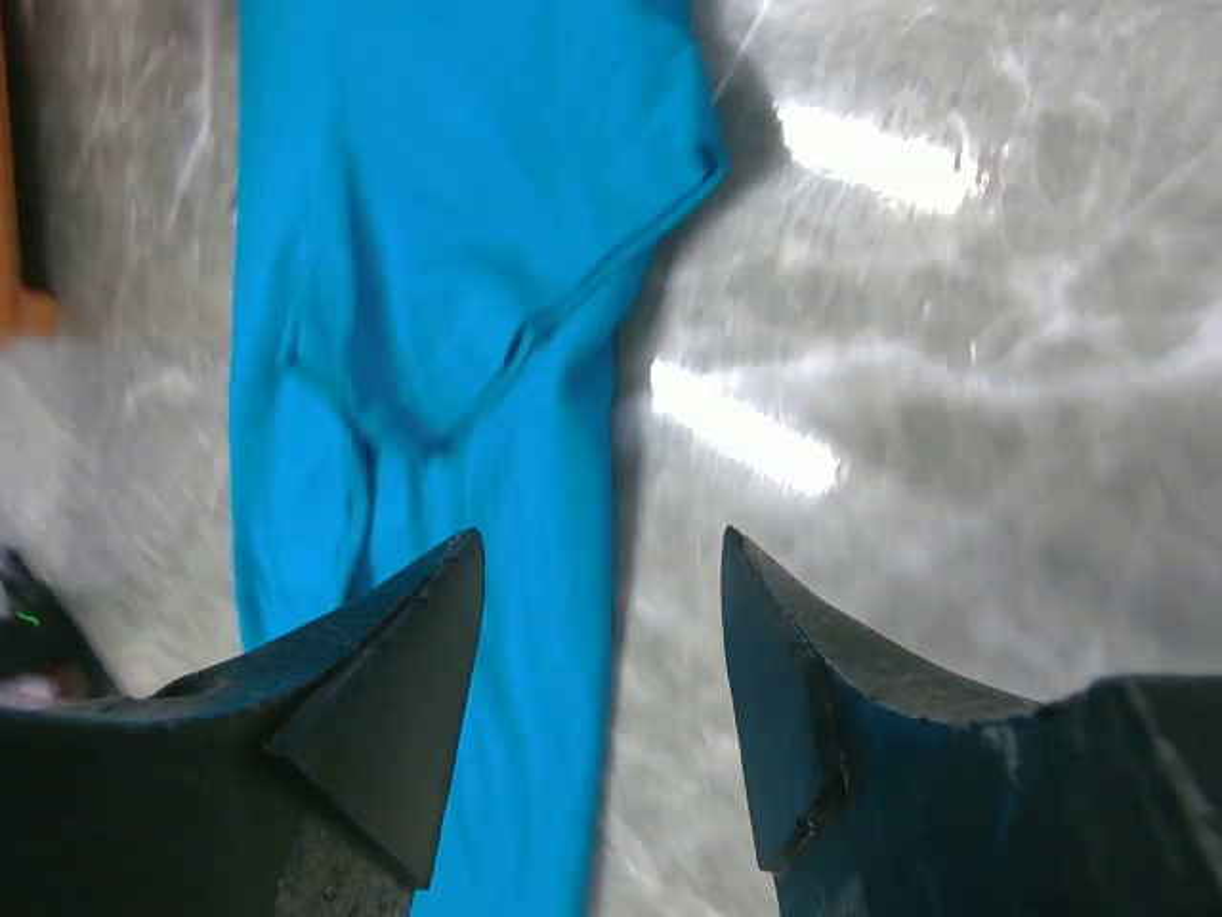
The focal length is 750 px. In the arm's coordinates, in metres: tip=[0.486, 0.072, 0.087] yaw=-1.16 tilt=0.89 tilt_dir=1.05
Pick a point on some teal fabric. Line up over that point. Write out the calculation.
Teal fabric: pixel (468, 172)
Spot straight below the gripper: (758, 482)
Error right in the picture ≈ -0.097 m
Error up in the picture ≈ 0.087 m
Picture right, in the arm's axes = (cos(yaw), sin(yaw)) = (cos(-1.16), sin(-1.16)) = (0.399, -0.917)
Picture up, in the arm's axes = (-sin(yaw), cos(yaw)) = (0.917, 0.399)
Move = error right × picture right + error up × picture up = -0.097 × (0.399, -0.917) + 0.087 × (0.917, 0.399) = (0.041, 0.124) m
New position = tip + move = (0.486, 0.072) + (0.041, 0.124) = (0.527, 0.196) m
Length of the move = √(0.041² + 0.124²) = 0.131 m
Lined up before the move (within 0.02 m)? 0.131 ≥ 0.02, so no
